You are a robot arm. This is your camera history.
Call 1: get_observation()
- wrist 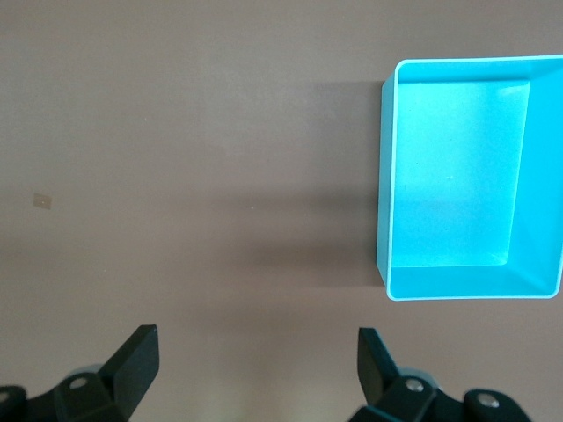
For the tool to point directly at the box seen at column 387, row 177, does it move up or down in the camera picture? up
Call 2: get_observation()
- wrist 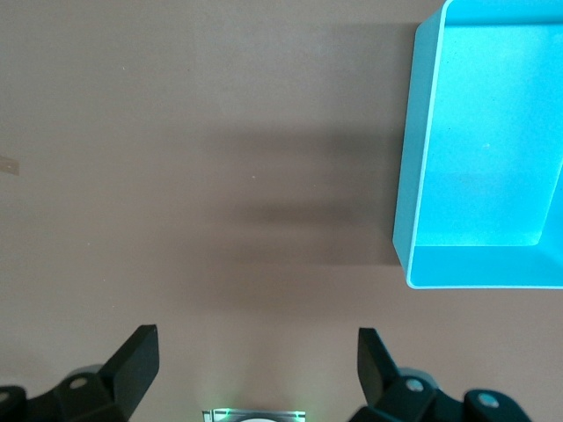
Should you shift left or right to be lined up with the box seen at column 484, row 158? right
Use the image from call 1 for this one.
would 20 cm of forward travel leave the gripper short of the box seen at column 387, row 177 yes
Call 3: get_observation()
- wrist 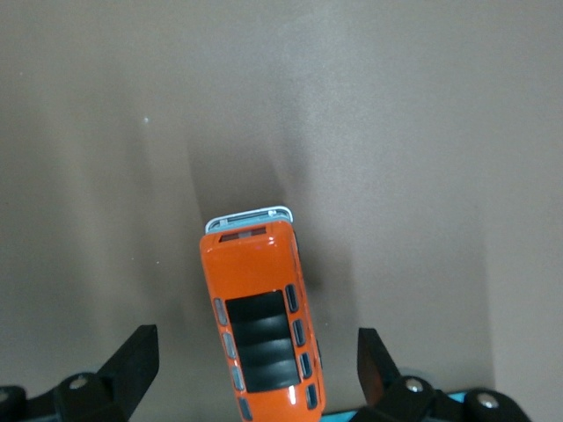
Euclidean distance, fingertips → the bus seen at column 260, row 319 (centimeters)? 1.1
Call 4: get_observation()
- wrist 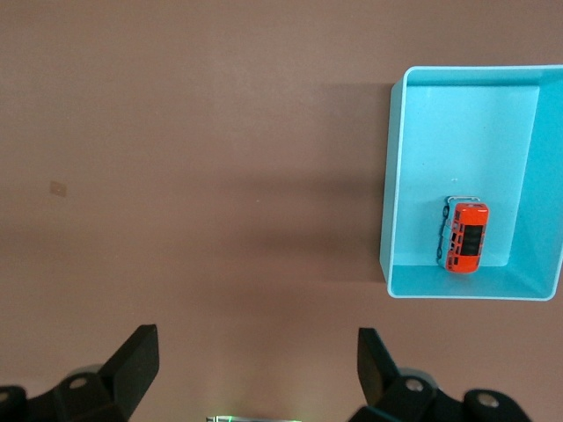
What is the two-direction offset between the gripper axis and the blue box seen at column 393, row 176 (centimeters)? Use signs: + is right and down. (17.1, -7.3)
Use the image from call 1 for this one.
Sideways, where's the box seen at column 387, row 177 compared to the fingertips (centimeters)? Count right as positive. 16.0
